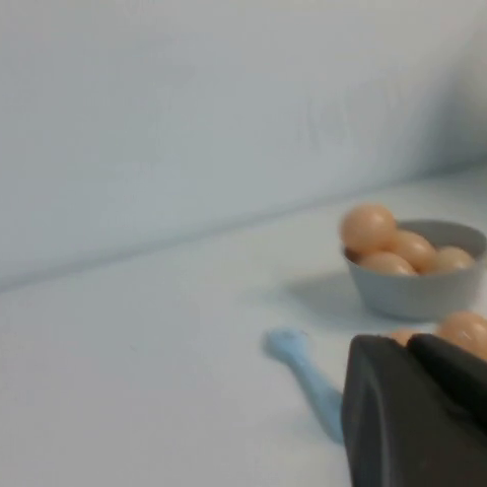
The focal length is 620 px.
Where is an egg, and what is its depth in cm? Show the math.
Location: (368, 228)
Edges: (360, 205), (375, 250)
Span in pixels = √((375 - 360)² + (250 - 205)²) = 47 px
Physical span ≈ 4.4 cm
Distance from the camera = focal length × physical span / span in pixels = 620 × 4.4 / 47 = 58.0 cm
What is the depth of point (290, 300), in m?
0.59
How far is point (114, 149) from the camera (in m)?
0.71
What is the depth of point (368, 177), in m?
0.84
